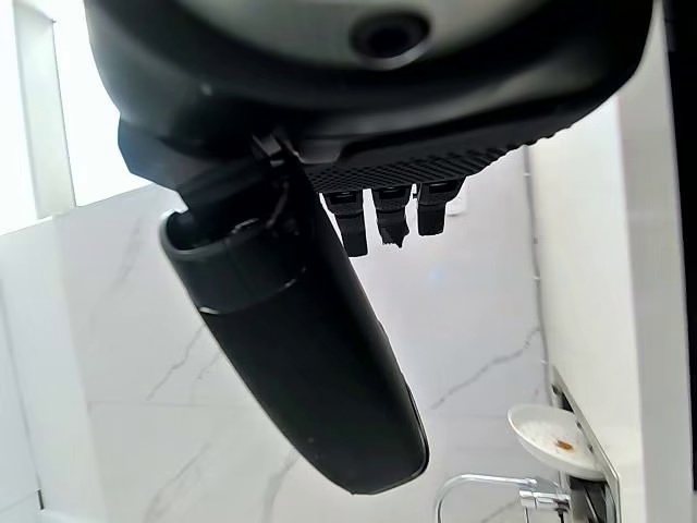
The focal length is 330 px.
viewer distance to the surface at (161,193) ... 114.7 centimetres.
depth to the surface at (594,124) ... 33.7 centimetres.
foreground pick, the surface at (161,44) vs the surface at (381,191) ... The surface at (161,44).
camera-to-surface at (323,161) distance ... 6.1 centimetres.
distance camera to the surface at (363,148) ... 5.7 centimetres.
